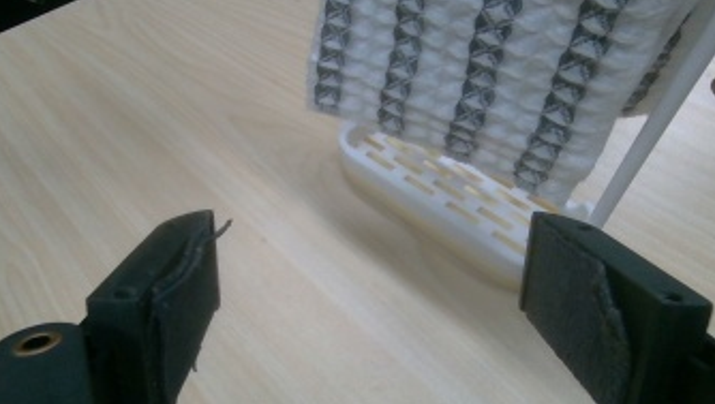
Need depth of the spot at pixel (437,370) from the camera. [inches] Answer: 9.0 inches.
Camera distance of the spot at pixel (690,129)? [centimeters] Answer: 32.9 centimeters.
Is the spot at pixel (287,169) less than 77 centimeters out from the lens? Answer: Yes.
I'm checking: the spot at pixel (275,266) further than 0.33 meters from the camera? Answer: No.
